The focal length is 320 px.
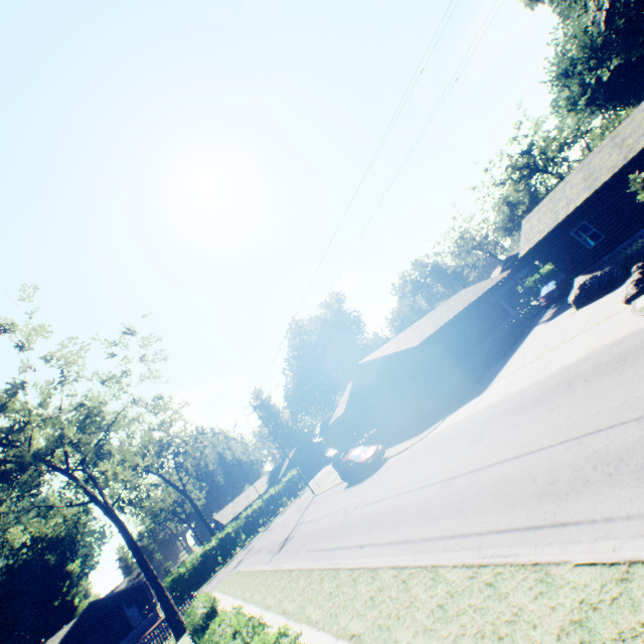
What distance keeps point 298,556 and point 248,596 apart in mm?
3358

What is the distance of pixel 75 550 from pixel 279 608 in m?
78.5

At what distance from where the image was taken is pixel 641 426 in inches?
246

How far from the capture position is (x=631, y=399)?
23.7 ft

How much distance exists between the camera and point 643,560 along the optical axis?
397cm

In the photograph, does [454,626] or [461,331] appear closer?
[454,626]

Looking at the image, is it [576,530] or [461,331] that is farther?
[461,331]

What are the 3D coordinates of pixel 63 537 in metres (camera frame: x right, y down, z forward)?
(-46.87, 39.19, 58.47)

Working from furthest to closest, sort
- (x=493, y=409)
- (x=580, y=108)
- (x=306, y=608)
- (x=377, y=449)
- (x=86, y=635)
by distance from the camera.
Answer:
(x=86, y=635)
(x=580, y=108)
(x=377, y=449)
(x=493, y=409)
(x=306, y=608)

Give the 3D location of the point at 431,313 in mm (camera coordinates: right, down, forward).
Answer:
(12047, -944, 35531)

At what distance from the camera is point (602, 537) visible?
4.81 metres

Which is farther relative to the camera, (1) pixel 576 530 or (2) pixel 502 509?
(2) pixel 502 509

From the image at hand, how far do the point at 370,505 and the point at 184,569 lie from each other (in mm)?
34883

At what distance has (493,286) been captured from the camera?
35.2 metres

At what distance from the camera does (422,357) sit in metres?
24.8

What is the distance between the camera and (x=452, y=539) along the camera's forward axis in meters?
7.68

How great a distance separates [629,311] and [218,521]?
67501 millimetres

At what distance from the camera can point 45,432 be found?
72.6ft

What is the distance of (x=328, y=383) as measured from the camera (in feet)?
260

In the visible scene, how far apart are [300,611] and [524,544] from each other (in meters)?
8.06

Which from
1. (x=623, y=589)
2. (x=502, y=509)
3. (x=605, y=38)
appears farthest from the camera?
(x=605, y=38)

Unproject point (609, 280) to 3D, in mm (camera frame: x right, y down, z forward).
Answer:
(15181, -2207, 17016)

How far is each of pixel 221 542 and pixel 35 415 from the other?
30103 millimetres
